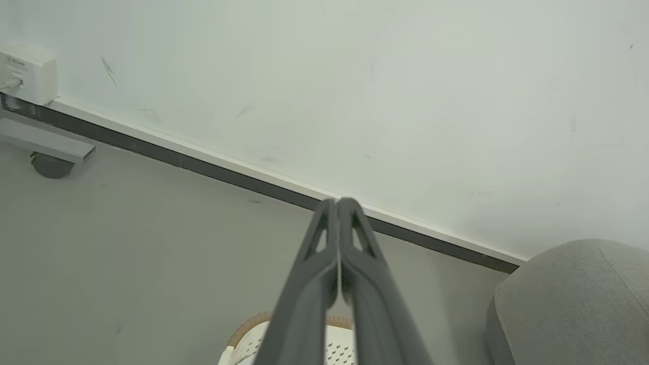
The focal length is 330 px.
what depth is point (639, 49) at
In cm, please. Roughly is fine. ~55 cm
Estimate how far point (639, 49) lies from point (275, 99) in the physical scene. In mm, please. ~674 mm
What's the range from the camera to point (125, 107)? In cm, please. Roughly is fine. ~68 cm
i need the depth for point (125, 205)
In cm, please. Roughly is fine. ~64 cm
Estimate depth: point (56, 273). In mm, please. ~501 mm
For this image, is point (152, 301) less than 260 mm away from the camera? no
